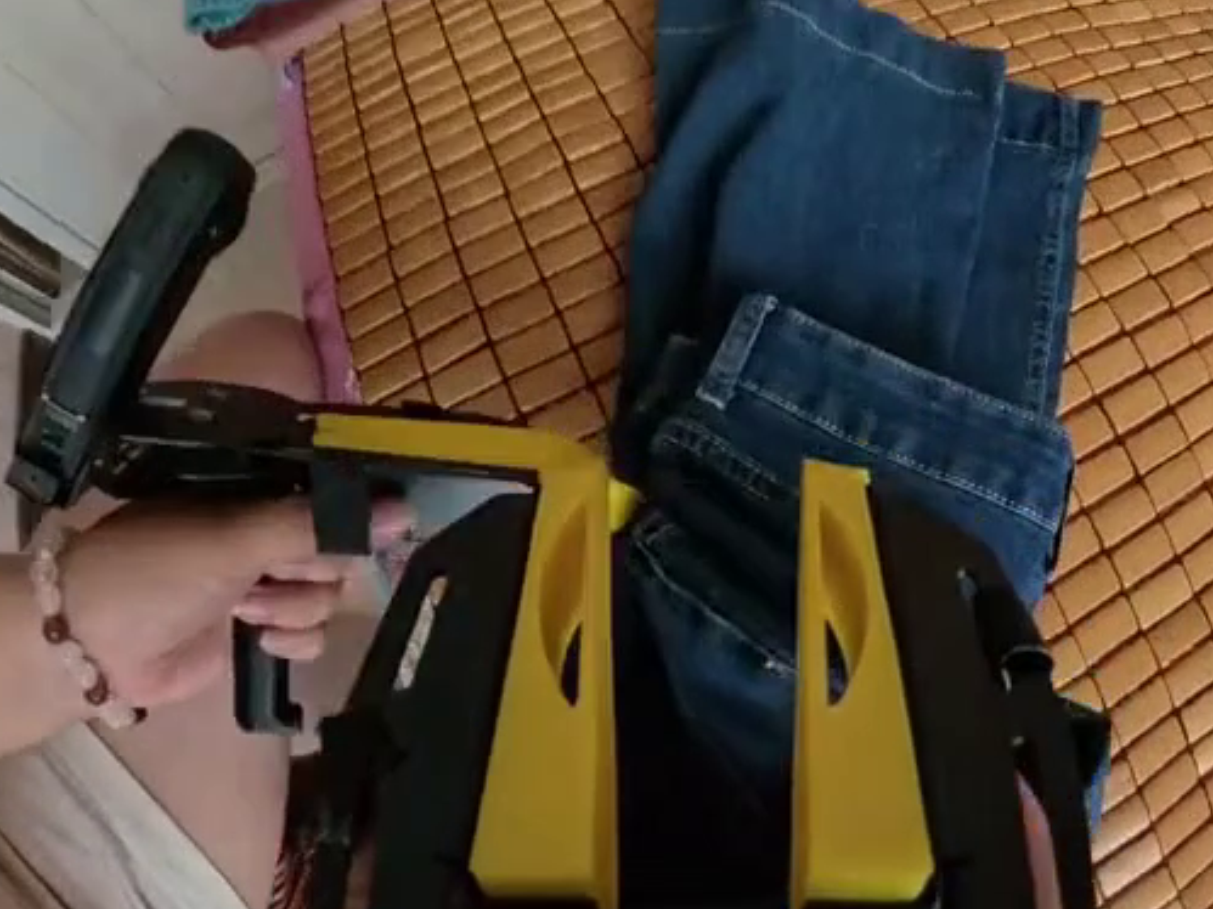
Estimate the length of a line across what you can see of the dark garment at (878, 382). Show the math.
True size ≈ 22.7 cm
Edge pixels: (625, 364), (1054, 396)
Size in the image = √((1054 − 625)² + (396 − 364)²) = 430 px
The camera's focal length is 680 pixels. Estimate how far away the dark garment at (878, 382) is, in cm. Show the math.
Distance from the camera = focal length × true size / size in the image = 680 × 22.7 / 430 = 35.9 cm
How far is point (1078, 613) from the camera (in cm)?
31.9
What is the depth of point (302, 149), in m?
0.438
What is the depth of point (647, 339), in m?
0.351
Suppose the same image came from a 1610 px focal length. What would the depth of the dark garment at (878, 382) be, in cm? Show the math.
Distance from the camera = focal length × true size / size in the image = 1610 × 22.7 / 430 = 85.0 cm
